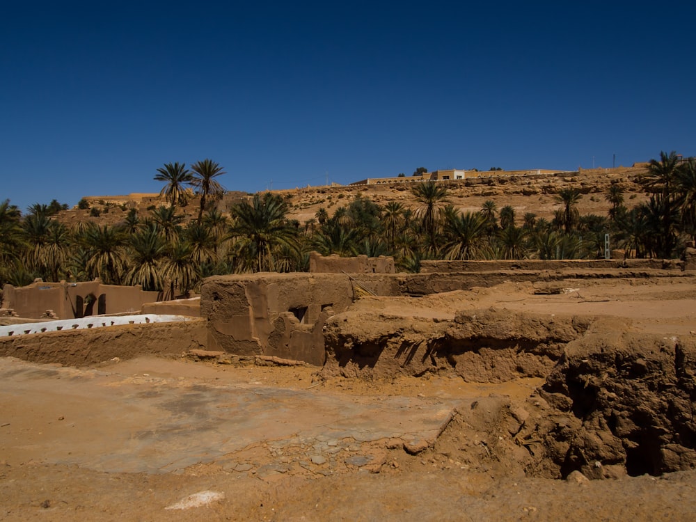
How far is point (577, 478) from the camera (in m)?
4.38
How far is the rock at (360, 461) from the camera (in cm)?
525.4
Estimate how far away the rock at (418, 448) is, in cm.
534.8
